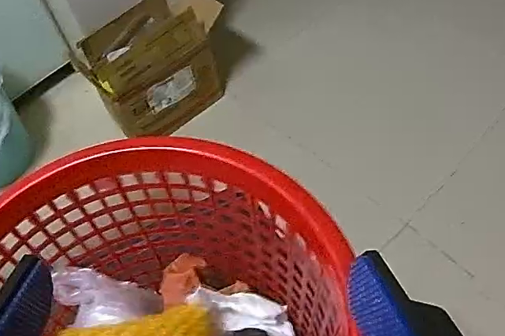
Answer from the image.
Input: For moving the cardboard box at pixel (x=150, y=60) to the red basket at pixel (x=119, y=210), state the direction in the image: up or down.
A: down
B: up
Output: A: down
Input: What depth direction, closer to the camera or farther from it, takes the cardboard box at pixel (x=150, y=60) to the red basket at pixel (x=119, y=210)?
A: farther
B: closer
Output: B: closer
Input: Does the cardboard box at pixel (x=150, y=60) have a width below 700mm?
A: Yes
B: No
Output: A: Yes
